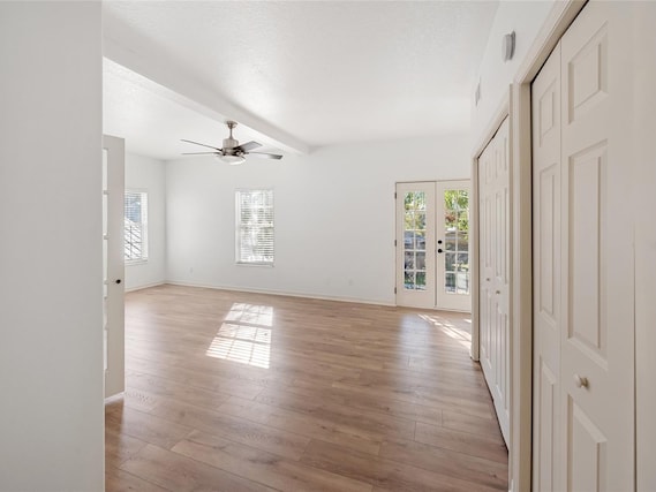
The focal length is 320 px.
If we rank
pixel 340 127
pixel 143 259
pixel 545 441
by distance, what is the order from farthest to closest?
pixel 143 259 > pixel 340 127 > pixel 545 441

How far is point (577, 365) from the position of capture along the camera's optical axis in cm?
102

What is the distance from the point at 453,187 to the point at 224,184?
464 centimetres

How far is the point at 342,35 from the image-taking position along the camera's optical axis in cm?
244

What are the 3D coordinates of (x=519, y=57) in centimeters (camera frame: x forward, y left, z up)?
(152, -90, 89)

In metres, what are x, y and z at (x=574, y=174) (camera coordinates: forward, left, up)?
(1.04, -0.80, 0.23)

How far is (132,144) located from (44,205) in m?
6.01

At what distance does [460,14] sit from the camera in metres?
2.23

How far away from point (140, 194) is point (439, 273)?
20.8ft

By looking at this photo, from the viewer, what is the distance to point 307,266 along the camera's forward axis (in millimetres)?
6236

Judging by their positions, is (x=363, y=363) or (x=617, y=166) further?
(x=363, y=363)

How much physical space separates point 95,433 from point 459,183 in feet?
17.2

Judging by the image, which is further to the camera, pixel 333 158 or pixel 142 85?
pixel 333 158

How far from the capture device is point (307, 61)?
282 cm

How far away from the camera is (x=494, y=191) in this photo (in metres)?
2.31

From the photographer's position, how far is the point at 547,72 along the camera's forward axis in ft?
4.15

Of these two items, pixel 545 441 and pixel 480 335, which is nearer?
pixel 545 441

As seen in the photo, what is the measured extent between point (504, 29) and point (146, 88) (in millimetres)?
2970

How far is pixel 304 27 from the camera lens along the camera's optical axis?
7.62 feet

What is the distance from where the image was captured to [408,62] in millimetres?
2875

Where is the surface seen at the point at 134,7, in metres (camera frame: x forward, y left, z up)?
(2.11, 1.30, 1.60)

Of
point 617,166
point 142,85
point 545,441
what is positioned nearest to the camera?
point 617,166

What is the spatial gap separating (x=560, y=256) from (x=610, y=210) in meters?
0.34
